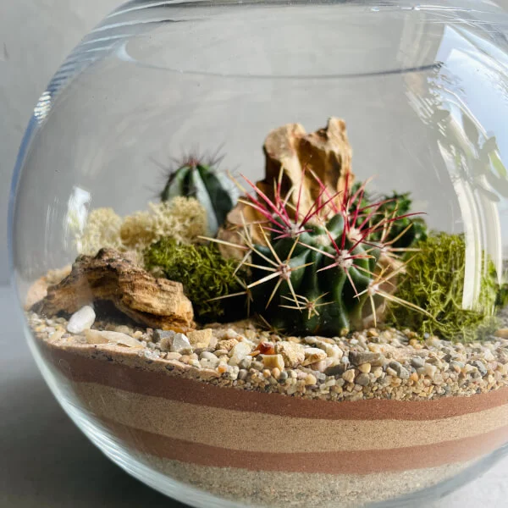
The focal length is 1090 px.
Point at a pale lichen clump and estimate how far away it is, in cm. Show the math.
Location: (144, 227)
Opposite edges: (80, 239), (205, 217)
Apparent size = √((205 − 80)² + (239 − 217)²) = 127 px
Physical size ≈ 5.7 cm
Depth = focal length × physical size ÷ apparent size = 1090 × 5.7 ÷ 127 = 48.9 cm
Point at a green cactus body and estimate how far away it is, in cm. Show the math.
Location: (316, 280)
Opposite edges: (256, 307), (378, 253)
Apparent size = √((378 − 256)² + (307 − 253)²) = 133 px
Physical size ≈ 5.2 cm
Depth = focal length × physical size ÷ apparent size = 1090 × 5.2 ÷ 133 = 42.6 cm
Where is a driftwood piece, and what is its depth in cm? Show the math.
Location: (120, 293)
Opposite edges: (49, 286), (191, 305)
Apparent size = √((191 − 49)² + (305 − 286)²) = 143 px
Physical size ≈ 5.6 cm
Depth = focal length × physical size ÷ apparent size = 1090 × 5.6 ÷ 143 = 42.7 cm
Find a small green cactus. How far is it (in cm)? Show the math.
Location: (321, 262)
Opposite edges: (251, 278), (404, 249)
Apparent size = √((404 − 251)² + (278 − 249)²) = 156 px
Physical size ≈ 6.1 cm
Depth = focal length × physical size ÷ apparent size = 1090 × 6.1 ÷ 156 = 42.6 cm
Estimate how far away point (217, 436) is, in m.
0.39
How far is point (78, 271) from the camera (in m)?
0.42
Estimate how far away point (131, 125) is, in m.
0.43
